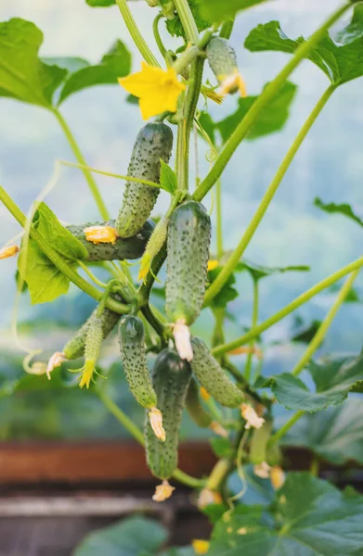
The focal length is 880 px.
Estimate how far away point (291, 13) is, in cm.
119.3
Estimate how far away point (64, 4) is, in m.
1.250
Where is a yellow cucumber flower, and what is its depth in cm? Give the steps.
Position in the image: (154, 89)
Opposite edges: (120, 78), (177, 99)
Apparent size = sqrt((177 - 120)**2 + (99 - 78)**2) = 61 px
Real size ~ 4.0 cm
Distance from the camera = focal length * real size / apparent size = 880 * 4.0 / 61 = 57.7 cm
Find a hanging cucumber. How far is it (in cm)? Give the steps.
Position in the image: (170, 410)
Opposite edges: (161, 478), (174, 351)
Apparent size = sqrt((174 - 161)**2 + (478 - 351)**2) = 128 px
Real size ~ 10.1 cm
Distance from the camera = focal length * real size / apparent size = 880 * 10.1 / 128 = 69.4 cm
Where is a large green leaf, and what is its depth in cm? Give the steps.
Position in the image: (265, 116)
Opposite edges: (220, 132), (294, 95)
Apparent size = sqrt((294 - 220)**2 + (132 - 95)**2) = 83 px
Real size ~ 8.7 cm
Distance from the camera = focal length * real size / apparent size = 880 * 8.7 / 83 = 92.2 cm
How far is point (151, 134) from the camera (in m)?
0.631
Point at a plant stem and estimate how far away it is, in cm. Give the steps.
Position in the image: (267, 198)
Opposite edges: (208, 302), (330, 85)
Apparent size = sqrt((330 - 208)**2 + (302 - 85)**2) = 249 px
Real size ~ 20.0 cm
Distance from the camera = focal length * real size / apparent size = 880 * 20.0 / 249 = 70.7 cm
